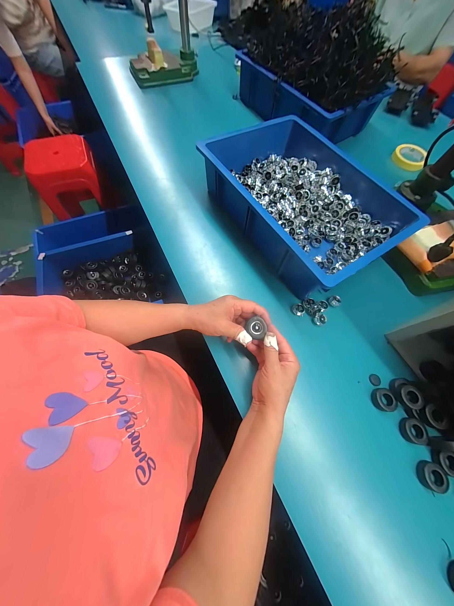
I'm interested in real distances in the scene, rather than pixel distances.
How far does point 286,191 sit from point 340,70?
45.0 centimetres

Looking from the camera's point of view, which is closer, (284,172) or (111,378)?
(111,378)

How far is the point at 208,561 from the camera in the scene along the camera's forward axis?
0.697 ft

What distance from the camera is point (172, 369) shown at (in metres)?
0.475

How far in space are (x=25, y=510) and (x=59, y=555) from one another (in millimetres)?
36

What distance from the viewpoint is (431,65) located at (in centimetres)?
92.8

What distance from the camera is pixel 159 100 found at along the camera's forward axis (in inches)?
34.36

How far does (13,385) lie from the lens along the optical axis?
0.505 ft

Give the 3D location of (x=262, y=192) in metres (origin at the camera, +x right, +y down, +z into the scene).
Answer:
(0.095, -0.299, 0.526)

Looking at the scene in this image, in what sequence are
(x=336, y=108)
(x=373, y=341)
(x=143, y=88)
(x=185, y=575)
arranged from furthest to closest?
(x=143, y=88) → (x=336, y=108) → (x=373, y=341) → (x=185, y=575)

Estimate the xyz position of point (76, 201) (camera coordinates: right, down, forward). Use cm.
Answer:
(-119.0, -80.5, 153.6)

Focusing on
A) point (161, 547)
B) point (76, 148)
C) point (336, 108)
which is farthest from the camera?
point (76, 148)

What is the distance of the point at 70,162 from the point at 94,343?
4.397 ft

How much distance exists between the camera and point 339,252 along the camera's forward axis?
475mm

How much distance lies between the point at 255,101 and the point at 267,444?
3.729 feet

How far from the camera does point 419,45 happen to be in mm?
1008

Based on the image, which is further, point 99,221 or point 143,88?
point 99,221

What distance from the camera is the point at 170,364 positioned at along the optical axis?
19.16 inches

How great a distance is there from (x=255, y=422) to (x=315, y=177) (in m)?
0.583

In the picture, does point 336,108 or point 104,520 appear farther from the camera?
point 336,108

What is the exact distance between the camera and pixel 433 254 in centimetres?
43.2

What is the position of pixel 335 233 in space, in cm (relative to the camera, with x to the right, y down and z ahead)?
(27.3, -17.6, 49.1)

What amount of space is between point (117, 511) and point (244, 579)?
17.3cm
